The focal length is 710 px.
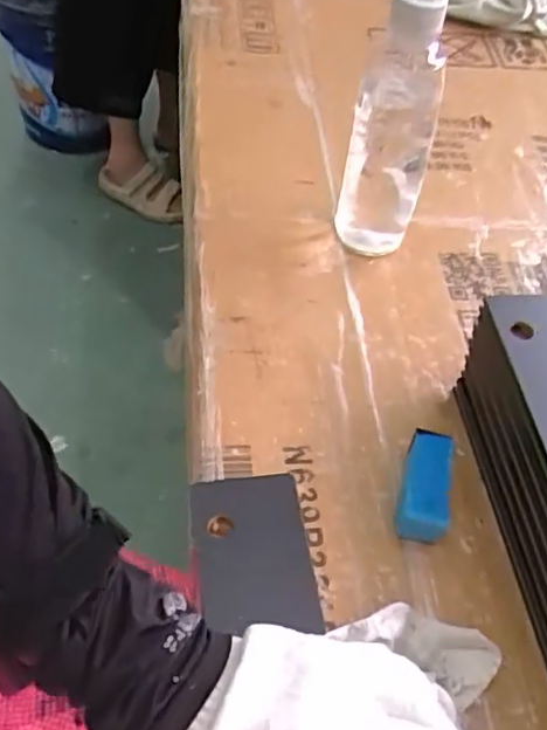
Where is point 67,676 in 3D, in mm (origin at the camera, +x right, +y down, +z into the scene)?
(-85, 129, 290)

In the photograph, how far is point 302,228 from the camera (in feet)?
1.83

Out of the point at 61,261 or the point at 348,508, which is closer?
the point at 348,508

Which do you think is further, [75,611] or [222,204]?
[222,204]

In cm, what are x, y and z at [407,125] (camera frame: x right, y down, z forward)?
(8.9, -15.8, 47.1)

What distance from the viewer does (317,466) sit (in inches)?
16.98

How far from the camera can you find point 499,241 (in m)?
0.56

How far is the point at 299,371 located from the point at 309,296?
0.07 metres

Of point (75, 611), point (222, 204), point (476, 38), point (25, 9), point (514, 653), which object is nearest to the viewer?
point (75, 611)

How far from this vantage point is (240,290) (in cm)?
51.8

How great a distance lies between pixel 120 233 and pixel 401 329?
1219mm

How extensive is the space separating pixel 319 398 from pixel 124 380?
1.06 metres

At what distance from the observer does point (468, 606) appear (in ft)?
1.26

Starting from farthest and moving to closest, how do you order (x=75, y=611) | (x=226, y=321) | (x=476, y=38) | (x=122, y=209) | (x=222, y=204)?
(x=122, y=209)
(x=476, y=38)
(x=222, y=204)
(x=226, y=321)
(x=75, y=611)

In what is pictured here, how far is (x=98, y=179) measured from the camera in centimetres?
166.0

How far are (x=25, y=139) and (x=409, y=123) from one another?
1480 mm

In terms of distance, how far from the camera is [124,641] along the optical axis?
0.29 meters

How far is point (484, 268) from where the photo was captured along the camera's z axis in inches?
21.53

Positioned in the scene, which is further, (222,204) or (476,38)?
(476,38)

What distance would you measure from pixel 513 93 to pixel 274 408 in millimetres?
432

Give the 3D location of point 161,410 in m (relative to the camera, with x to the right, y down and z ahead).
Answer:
(-0.225, 0.091, 1.434)

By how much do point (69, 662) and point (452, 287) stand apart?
1.238ft

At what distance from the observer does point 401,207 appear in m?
0.54
